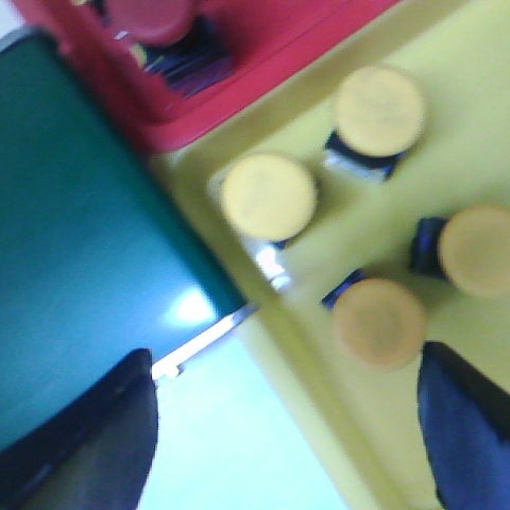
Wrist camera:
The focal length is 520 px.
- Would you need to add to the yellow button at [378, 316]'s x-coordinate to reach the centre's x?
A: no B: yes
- A
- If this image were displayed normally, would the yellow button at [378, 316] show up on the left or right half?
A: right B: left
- A
